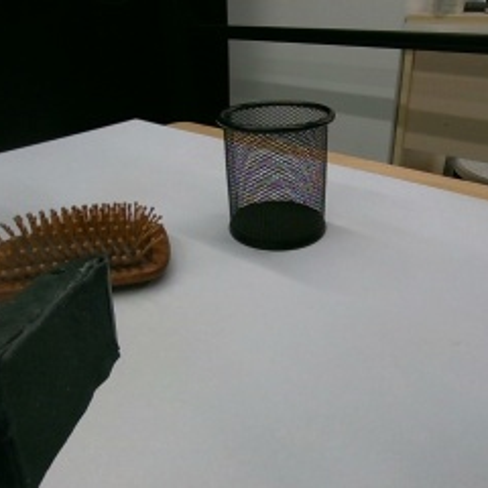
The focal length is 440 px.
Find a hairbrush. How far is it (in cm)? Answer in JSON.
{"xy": [76, 245], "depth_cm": 32.0}
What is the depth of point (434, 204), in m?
0.42
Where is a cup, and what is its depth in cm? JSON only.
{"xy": [277, 173], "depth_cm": 32.1}
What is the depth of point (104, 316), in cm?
8.7
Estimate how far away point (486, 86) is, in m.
1.31
